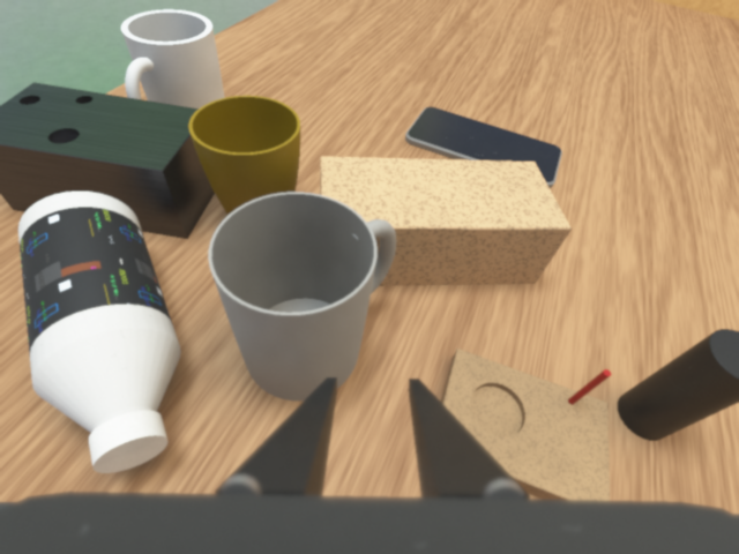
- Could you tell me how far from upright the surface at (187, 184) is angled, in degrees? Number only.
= 0
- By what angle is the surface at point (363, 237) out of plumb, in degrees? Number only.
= 0
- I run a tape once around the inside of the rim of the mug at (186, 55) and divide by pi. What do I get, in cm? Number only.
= 6.2
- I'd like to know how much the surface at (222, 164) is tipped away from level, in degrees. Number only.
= 87
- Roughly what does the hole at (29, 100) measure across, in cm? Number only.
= 1.3
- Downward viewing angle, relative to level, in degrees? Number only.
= 51
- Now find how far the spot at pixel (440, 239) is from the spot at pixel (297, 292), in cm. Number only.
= 10.3
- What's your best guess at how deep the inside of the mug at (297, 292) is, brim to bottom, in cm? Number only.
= 9.2
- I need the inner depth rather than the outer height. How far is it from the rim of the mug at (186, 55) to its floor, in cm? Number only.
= 7.8
